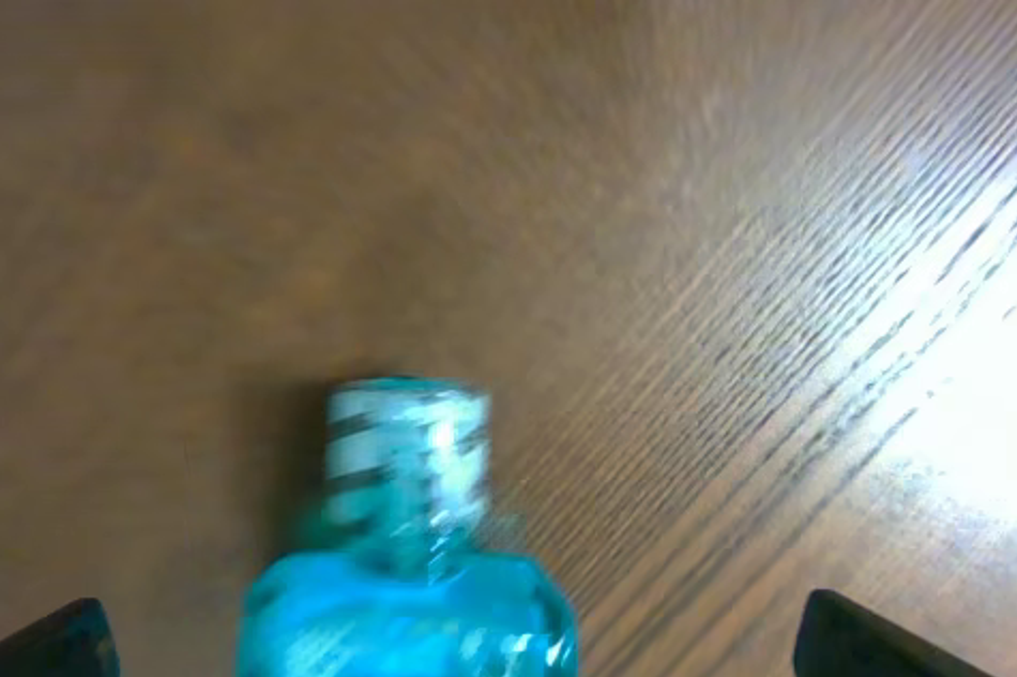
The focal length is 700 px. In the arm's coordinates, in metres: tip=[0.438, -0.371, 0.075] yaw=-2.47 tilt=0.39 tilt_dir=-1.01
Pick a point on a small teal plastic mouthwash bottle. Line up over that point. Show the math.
Small teal plastic mouthwash bottle: pixel (407, 635)
Where the gripper would land: (444, 539)
Gap right in the picture: about -0.007 m
Gap up in the picture: about -0.019 m
Picture right, in the arm's axes = (cos(yaw), sin(yaw)) = (cos(-2.47), sin(-2.47)) = (-0.783, -0.622)
Picture up, in the arm's axes = (-sin(yaw), cos(yaw)) = (0.622, -0.783)
Move = gap right * picture right + gap up * picture up = -0.007 * (-0.783, -0.622) + (-0.019) * (0.622, -0.783) = (-0.006, 0.019) m
Goal = tip + move = (0.438, -0.371) + (-0.006, 0.019) = (0.432, -0.352) m
Distance to move = sqrt((-0.006)^2 + 0.019^2) = 0.01992 m
Already lined up (within 0.02 m)? 0.01992 < 0.02, so yes
